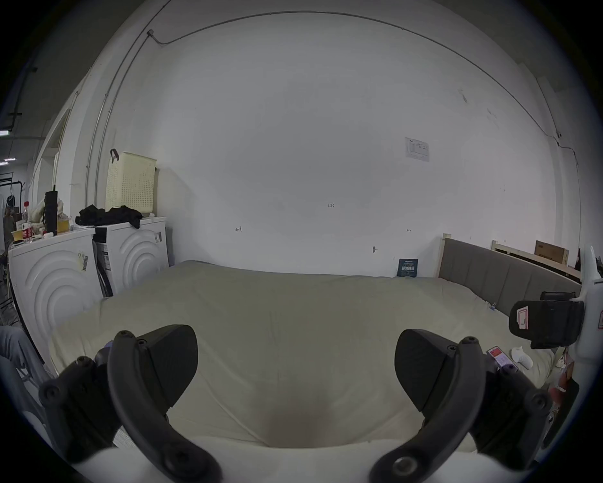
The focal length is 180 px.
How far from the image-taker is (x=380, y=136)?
3.672ft

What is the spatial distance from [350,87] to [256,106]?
0.743m

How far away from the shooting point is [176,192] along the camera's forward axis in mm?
1240

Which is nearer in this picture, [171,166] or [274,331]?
[274,331]

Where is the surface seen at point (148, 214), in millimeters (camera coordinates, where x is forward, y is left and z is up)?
(1149, 1254, 232)

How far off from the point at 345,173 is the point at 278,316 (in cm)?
99.1

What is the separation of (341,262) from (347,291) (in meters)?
0.349

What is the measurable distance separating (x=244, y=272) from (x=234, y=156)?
2.713 feet

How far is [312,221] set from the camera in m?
1.237

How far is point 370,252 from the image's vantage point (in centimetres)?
125.6

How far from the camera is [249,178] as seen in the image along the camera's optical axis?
120.7 cm

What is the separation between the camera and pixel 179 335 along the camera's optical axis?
0.067m

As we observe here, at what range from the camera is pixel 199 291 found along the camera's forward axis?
79.9cm

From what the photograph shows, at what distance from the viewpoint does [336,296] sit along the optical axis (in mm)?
877

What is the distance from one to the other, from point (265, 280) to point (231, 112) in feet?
4.184

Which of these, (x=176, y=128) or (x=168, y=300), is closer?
(x=168, y=300)

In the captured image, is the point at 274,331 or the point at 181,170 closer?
the point at 274,331

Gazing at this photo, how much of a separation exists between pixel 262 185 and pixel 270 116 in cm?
53.0

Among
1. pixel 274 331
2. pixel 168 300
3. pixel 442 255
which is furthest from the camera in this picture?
pixel 442 255

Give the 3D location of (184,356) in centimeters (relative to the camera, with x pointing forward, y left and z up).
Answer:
(6.5, 5.7, -5.6)

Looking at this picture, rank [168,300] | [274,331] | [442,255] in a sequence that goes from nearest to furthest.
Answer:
[274,331] < [168,300] < [442,255]

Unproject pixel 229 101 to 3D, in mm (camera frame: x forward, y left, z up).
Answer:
(1108, 565, 1121)

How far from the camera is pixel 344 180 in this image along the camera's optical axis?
46.66 inches
